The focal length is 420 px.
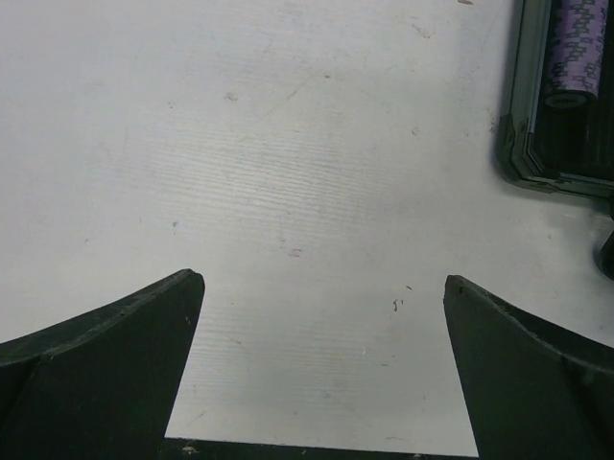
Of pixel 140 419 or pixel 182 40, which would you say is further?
pixel 182 40

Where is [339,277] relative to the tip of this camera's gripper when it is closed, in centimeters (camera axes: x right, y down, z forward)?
(1.9, 1.6, 15.3)

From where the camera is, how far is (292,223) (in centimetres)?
30.2

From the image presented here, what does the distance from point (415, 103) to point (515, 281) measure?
0.511 ft

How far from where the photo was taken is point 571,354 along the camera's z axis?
7.4cm

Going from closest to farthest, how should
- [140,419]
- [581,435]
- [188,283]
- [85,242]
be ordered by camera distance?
[581,435]
[140,419]
[188,283]
[85,242]

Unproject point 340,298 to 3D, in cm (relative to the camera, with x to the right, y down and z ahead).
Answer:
(2.5, 5.0, 30.2)

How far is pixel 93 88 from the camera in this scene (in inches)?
11.75

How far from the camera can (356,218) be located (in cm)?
30.4

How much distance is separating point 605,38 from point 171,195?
1.152ft

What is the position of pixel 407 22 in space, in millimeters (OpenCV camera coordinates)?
(76, -157, 311)

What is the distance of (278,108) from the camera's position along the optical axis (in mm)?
304

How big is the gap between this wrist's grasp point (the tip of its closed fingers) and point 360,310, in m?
0.16

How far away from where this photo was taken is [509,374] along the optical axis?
3.52 inches

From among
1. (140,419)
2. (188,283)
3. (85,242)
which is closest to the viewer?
(140,419)

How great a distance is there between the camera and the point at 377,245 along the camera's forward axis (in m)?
0.30

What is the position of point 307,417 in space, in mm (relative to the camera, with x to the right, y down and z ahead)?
(1, 136, 298)

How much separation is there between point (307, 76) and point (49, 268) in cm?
22.5

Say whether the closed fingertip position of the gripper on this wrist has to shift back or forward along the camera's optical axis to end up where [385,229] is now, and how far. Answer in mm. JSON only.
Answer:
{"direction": "forward", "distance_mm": 156}

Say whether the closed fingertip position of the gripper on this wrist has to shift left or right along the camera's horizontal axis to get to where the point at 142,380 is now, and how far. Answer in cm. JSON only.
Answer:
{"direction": "left", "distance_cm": 4.7}

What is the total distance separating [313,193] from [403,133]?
8.2 cm

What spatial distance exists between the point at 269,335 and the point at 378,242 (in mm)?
104

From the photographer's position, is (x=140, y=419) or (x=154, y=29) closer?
(x=140, y=419)

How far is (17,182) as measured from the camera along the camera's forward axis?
11.58 inches

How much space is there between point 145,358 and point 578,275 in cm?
32.5

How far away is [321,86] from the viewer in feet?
1.00
